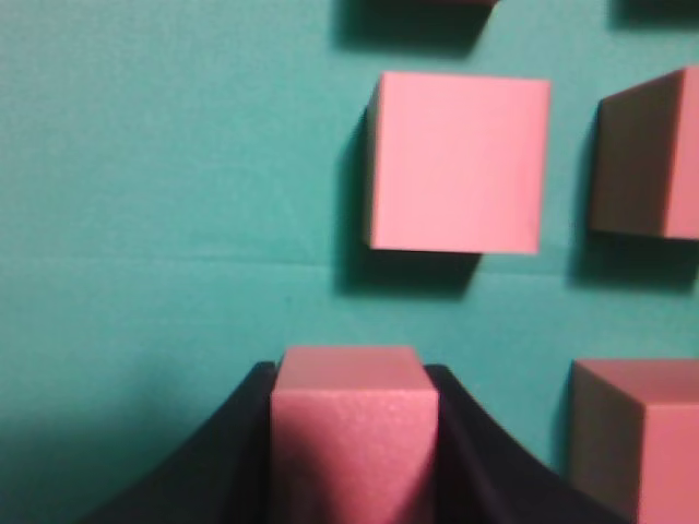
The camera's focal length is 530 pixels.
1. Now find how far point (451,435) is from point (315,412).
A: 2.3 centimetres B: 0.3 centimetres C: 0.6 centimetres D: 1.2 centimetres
A
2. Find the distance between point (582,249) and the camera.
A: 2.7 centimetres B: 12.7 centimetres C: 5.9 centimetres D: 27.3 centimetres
B
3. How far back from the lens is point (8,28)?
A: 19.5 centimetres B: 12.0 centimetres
B
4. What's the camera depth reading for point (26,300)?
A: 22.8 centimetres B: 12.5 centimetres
B
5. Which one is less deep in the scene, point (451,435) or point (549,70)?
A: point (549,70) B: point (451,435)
B
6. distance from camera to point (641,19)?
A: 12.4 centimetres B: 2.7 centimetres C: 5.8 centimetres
A
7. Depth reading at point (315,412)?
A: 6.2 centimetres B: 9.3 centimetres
B
